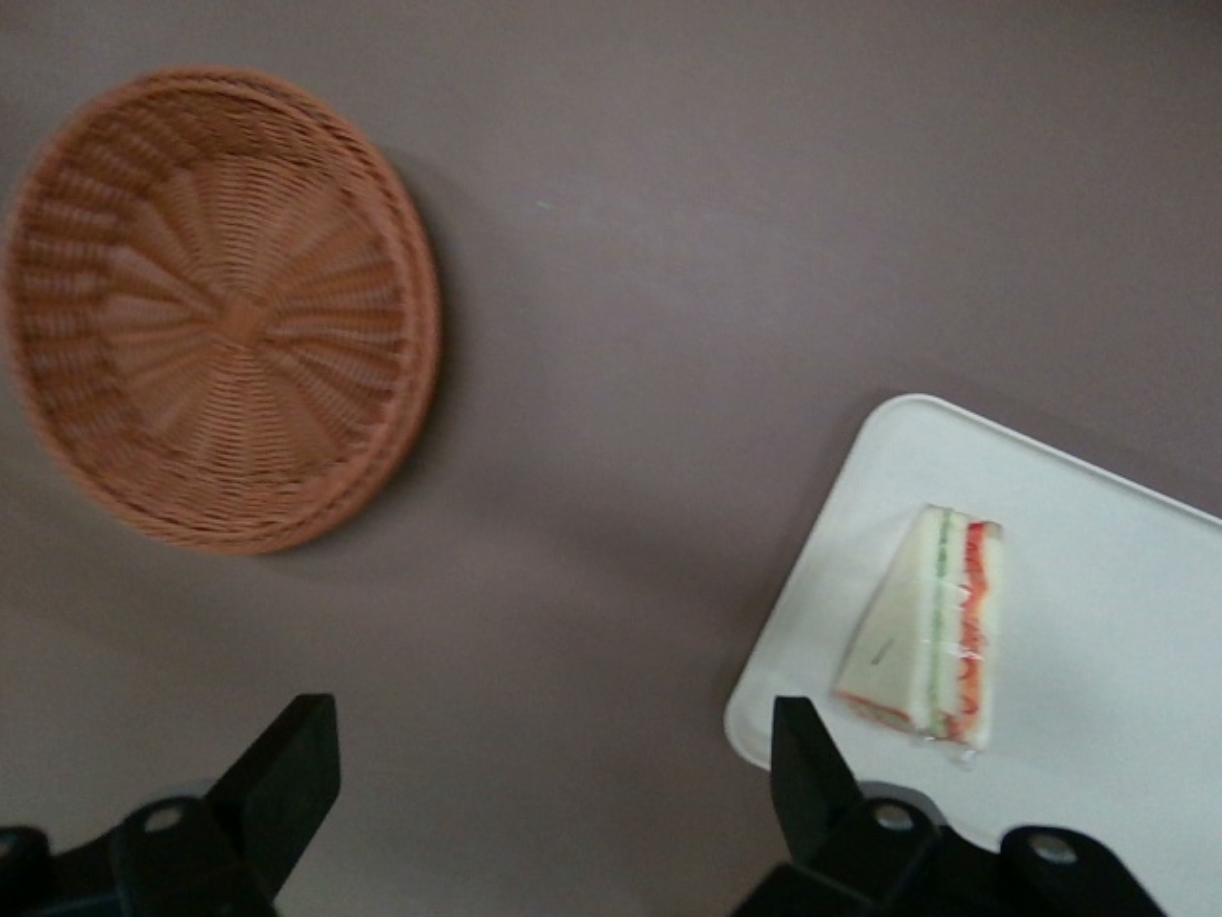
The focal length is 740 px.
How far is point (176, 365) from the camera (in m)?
0.50
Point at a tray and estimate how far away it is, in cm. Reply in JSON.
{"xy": [1127, 763], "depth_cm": 47.2}
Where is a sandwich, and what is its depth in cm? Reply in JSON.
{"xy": [927, 629], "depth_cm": 40.5}
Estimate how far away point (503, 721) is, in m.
0.52
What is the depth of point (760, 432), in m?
0.47
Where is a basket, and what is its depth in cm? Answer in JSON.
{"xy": [220, 308], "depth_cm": 49.3}
